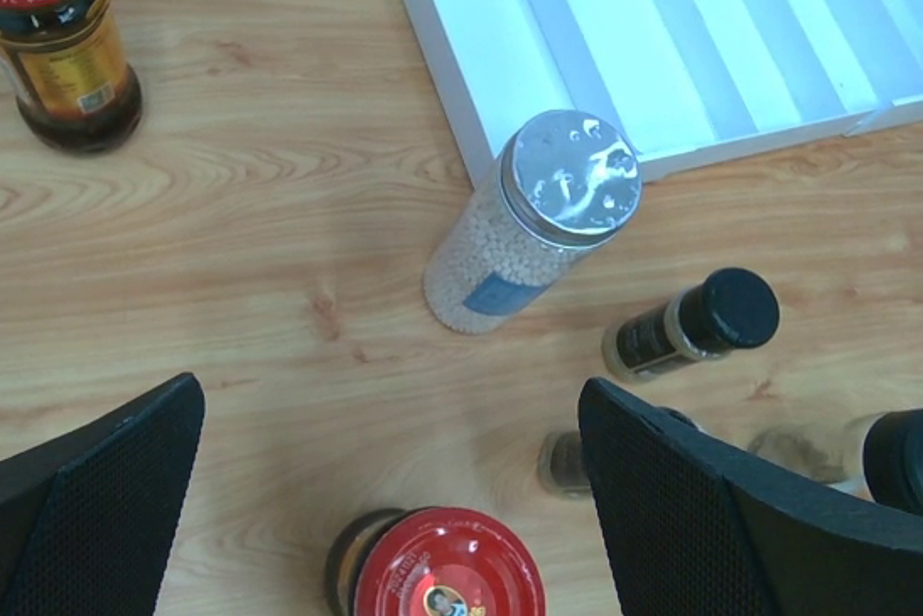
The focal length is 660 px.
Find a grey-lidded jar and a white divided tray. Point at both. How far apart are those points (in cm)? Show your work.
Grey-lidded jar: at (561, 188), depth ≈ 25.9 cm
White divided tray: at (729, 26), depth ≈ 50.5 cm
Gap in the image plane ≈ 25.7 cm
Depth gap = 50.5 − 25.9 = 24.6 cm
Total distance = √(gap in the image plane² + depth gap²) = √(25.7² + 24.6²) = 35.6 cm
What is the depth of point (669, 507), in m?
0.101
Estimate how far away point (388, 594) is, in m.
0.215
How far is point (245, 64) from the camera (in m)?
0.419
